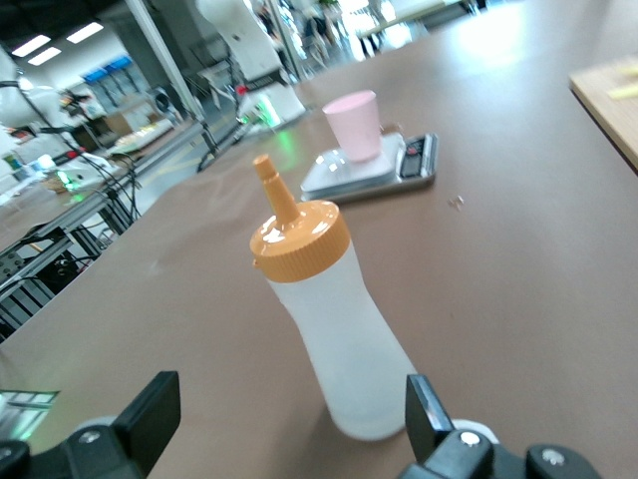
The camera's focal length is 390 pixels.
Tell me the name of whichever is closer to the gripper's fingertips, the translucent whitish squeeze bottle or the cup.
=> The translucent whitish squeeze bottle
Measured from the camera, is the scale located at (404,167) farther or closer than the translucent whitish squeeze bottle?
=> Farther
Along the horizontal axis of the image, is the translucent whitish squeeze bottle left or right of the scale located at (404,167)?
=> Left
